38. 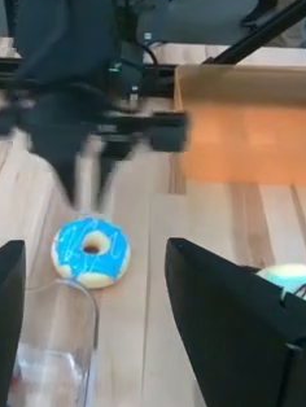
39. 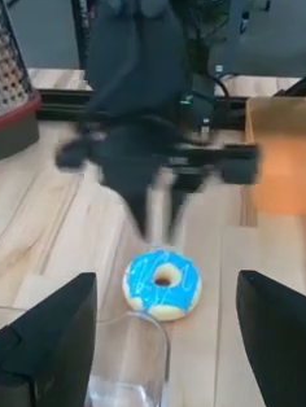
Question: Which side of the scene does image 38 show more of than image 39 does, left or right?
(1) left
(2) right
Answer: (2)

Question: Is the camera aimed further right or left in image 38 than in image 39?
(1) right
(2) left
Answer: (1)

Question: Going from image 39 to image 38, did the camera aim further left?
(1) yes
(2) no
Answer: (2)

